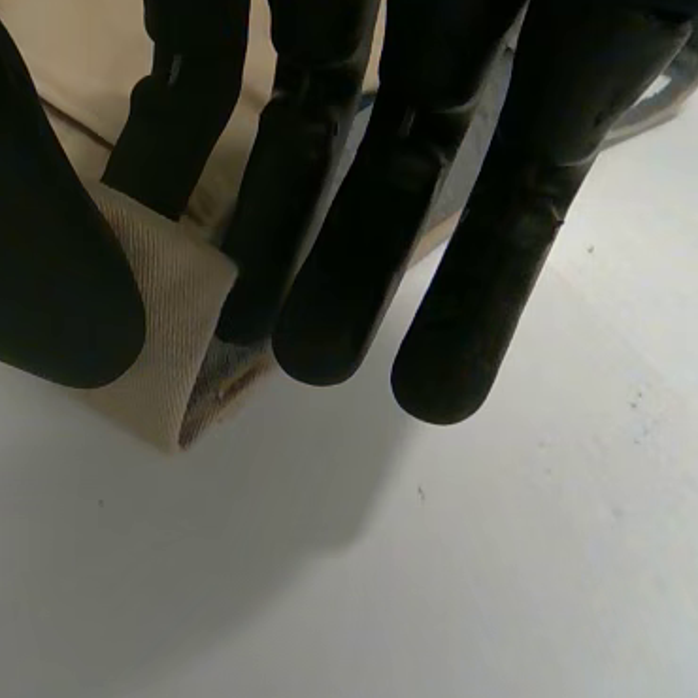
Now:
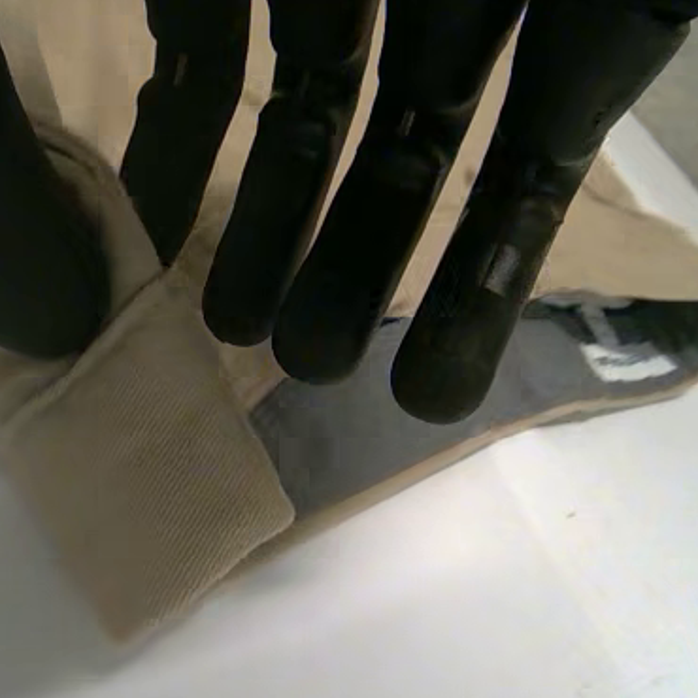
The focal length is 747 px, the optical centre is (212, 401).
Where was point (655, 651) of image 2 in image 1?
[697, 352]
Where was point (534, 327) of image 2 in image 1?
hidden
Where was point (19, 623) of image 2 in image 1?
[105, 449]
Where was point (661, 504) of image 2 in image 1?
[677, 221]
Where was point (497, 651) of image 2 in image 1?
[547, 383]
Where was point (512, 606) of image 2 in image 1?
[552, 341]
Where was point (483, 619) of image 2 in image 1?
[528, 358]
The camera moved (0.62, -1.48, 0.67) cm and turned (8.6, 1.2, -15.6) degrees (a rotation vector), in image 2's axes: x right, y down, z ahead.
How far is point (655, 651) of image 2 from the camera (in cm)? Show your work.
Same point in image 1: (697, 352)
Lens distortion: small
With the camera's turn undone = (697, 352) rotated by (-8.6, -1.2, 15.6) degrees = (662, 593)
Disparity in y = 593 - 651 = -58 px
Pixels from centre = 593 - 401 = 192 px
Depth = (focal length · move down - pixels from centre · move ahead) / disparity = (747 · (-1.48) - 192 · 0.67) / (-58) = (-1105.56 - 128.64) / (-58) = -1234.2 / (-58) = 21.3 cm
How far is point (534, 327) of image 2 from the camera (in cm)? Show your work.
Same point in image 1: hidden, so can't triangulate
Depth ≈ 27.0 cm
